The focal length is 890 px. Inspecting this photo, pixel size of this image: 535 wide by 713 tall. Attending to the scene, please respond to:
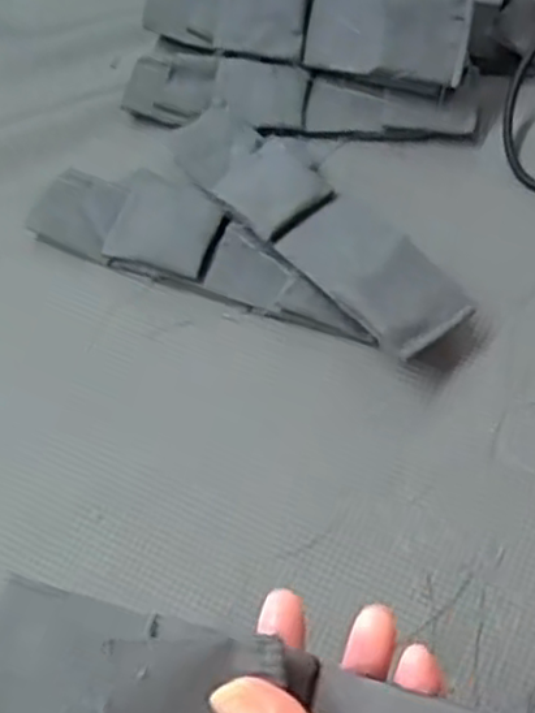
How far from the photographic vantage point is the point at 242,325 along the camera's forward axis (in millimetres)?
448

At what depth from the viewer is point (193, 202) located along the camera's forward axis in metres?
0.479

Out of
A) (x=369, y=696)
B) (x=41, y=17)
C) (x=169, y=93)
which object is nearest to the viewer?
(x=369, y=696)

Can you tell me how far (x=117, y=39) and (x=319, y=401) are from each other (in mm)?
294

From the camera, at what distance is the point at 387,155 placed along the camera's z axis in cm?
48.6

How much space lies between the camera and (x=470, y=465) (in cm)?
39.1

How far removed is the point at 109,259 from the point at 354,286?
13.8 cm

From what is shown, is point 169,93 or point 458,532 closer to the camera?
point 458,532

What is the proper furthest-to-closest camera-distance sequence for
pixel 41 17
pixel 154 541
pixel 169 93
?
pixel 41 17
pixel 169 93
pixel 154 541

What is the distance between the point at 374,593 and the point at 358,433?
74 millimetres

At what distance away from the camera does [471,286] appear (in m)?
0.429

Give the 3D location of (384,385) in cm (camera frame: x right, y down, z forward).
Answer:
(5.7, 1.4, 41.7)

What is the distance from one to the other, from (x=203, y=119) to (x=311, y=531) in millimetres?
249

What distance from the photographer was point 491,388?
40.7 cm

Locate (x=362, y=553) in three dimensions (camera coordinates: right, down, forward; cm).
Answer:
(4.3, 8.7, 38.8)

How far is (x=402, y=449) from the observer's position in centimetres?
40.1

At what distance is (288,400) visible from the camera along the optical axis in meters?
0.427

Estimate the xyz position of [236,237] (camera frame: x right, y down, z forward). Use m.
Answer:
(-0.014, -0.061, 0.465)

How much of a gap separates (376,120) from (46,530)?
0.912ft

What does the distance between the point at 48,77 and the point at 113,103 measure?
6.4cm

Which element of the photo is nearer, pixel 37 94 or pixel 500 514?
pixel 500 514

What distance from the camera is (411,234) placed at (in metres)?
0.441
